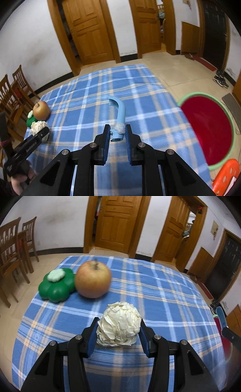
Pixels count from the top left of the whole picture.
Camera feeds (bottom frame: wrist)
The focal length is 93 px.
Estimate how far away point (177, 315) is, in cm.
17.9
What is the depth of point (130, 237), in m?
1.547
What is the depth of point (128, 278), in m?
0.236
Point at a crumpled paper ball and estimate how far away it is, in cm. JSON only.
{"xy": [119, 325], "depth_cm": 8.6}
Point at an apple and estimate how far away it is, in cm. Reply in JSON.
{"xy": [93, 281], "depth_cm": 13.6}
